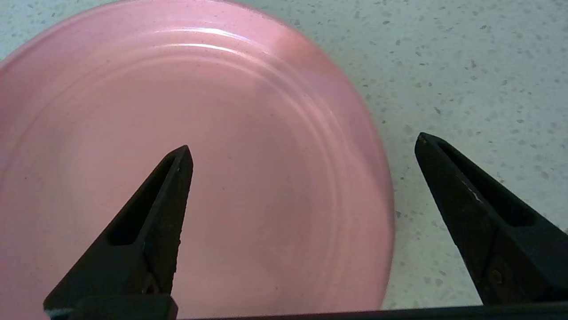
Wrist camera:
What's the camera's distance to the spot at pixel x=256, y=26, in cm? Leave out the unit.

15.2

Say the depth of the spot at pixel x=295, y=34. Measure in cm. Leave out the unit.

14.9

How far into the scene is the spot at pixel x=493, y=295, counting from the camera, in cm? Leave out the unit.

6.9

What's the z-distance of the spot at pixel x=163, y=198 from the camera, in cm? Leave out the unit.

8.5

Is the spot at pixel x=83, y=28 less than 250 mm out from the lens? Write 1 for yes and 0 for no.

1

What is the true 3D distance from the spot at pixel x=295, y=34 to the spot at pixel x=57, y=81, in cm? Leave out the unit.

13.5

